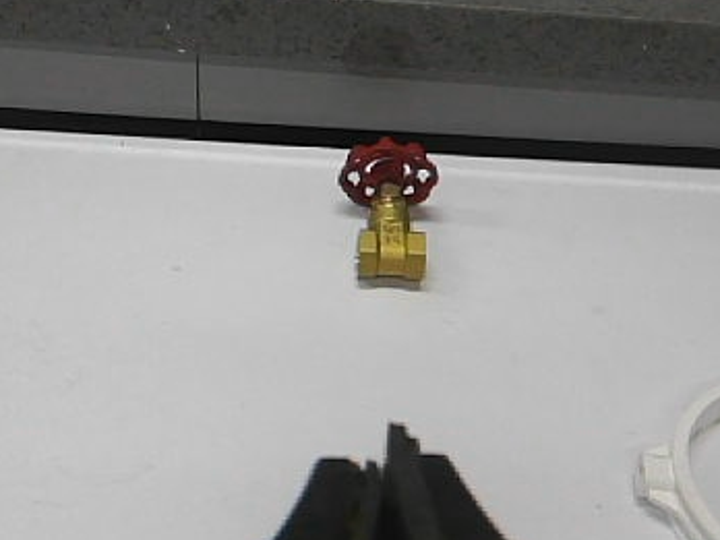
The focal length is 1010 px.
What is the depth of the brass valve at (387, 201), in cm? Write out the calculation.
Real span ≈ 7.4 cm
Edges: (384, 277), (390, 138)
Span in pixels = √((390 - 384)² + (277 - 138)²) = 139 px
Distance = focal length · real span / span in pixels = 1010 · 7.4 / 139 = 53.8 cm
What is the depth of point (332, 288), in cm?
50.6
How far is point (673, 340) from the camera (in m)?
0.50
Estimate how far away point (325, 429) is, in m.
0.44
